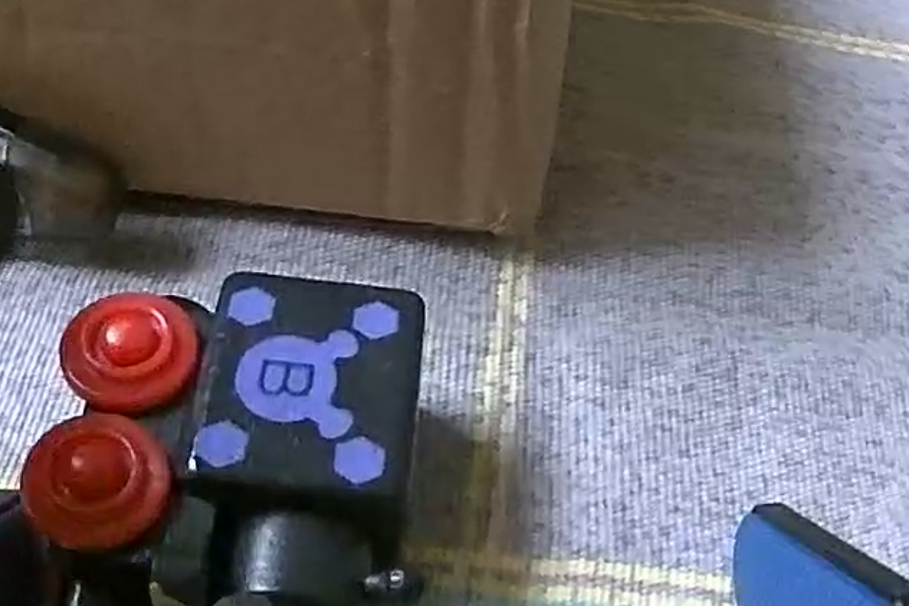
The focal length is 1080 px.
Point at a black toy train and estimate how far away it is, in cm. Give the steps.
Pixel: (216, 504)
Endpoints: (25, 463), (410, 470)
Size in pixels = √((410 - 25)² + (470 - 463)²) = 385 px
True size ≈ 4.7 cm
Distance from the camera = focal length · true size / size in pixels = 1080 · 4.7 / 385 = 13.2 cm
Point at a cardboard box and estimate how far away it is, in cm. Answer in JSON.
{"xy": [281, 10], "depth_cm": 16.0}
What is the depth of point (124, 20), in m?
0.165
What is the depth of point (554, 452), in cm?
16.4
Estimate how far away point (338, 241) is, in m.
0.193
